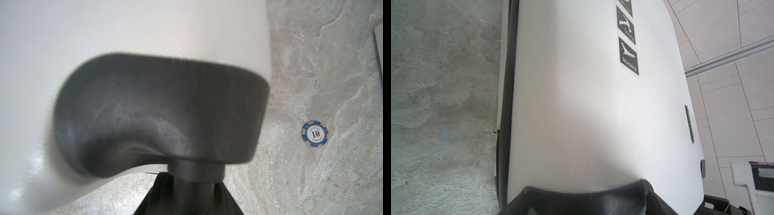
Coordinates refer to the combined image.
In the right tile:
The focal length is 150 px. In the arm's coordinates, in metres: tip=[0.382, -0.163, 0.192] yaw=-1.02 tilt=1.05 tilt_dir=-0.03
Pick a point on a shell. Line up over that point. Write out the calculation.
Shell: at (588, 112)
Going straight down, the gripper lands at: (499, 185)
Offset right in the picture ≈ -0.015 m (measured parallel to the ground, though from here the point appears right of the landing spot)
Offset up in the picture ≈ 0.047 m
Picture right, in the arm's axes = (cos(yaw), sin(yaw)) = (cos(-1.02), sin(-1.02)) = (0.523, -0.852)
Picture up, in the arm's axes = (-sin(yaw), cos(yaw)) = (0.852, 0.523)
Move = offset right × picture right + offset up × picture up = -0.015 × (0.523, -0.852) + 0.047 × (0.852, 0.523) = (0.032, 0.037) m
New position = tip + move = (0.382, -0.163) + (0.032, 0.037) = (0.414, -0.126) m
Distance to move = √(0.032² + 0.037²) = 0.049 m
Already lined up (within 0.02 m)? 0.049 ≥ 0.02, so no
